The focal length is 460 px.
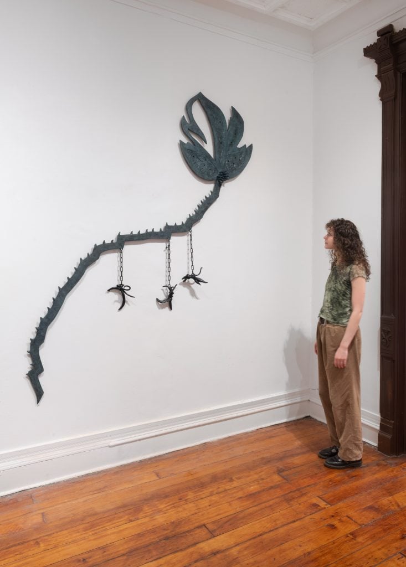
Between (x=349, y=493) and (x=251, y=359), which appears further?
(x=251, y=359)

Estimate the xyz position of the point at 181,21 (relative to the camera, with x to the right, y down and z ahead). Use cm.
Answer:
(-13, -158, 276)

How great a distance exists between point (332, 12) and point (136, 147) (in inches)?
63.7

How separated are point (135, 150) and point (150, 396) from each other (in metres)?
1.47

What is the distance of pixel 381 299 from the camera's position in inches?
110

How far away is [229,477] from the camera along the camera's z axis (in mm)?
2521

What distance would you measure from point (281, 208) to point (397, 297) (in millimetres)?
1002

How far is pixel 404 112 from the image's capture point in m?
2.69

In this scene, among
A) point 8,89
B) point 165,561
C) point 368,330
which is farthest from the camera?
point 368,330

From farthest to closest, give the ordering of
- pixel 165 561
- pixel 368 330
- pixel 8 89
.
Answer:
pixel 368 330 → pixel 8 89 → pixel 165 561

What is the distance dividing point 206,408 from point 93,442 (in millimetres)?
761

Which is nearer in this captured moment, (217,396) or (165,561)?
(165,561)

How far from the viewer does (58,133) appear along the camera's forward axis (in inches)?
95.8

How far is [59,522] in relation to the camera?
6.96 feet

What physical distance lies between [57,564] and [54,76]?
2.30m

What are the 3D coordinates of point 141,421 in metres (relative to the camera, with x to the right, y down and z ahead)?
(-0.37, 0.83, 2.76)

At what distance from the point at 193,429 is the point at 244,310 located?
2.79 ft

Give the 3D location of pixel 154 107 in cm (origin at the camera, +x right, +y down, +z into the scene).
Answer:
(-29, -104, 270)

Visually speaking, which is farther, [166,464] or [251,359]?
[251,359]

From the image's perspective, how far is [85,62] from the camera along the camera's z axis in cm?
248

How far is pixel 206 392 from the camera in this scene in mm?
2988

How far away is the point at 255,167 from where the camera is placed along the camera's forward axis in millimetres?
3098

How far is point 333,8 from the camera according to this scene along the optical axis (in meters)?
2.97
